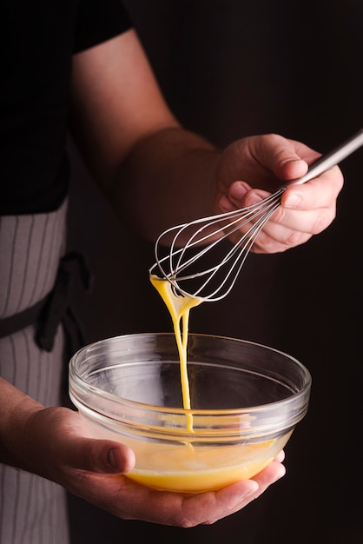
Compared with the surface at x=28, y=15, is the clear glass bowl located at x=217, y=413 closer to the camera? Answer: yes
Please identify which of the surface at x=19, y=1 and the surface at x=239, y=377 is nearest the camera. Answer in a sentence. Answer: It's the surface at x=239, y=377.
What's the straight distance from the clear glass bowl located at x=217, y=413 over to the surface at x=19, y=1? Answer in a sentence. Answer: My estimate is 1.9 feet.
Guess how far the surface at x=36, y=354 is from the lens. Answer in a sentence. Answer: The camera is 4.5 feet from the surface at x=36, y=354.
